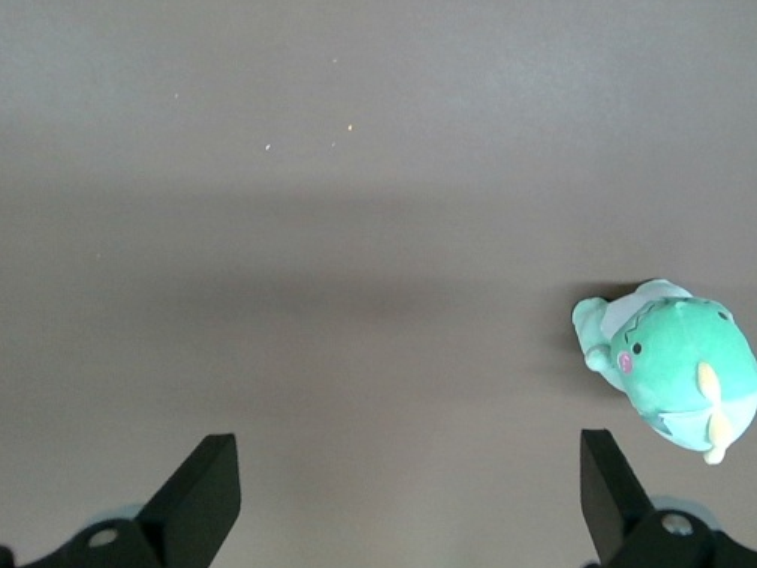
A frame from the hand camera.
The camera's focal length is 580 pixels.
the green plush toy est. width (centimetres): 9.9
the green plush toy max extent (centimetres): 15.2
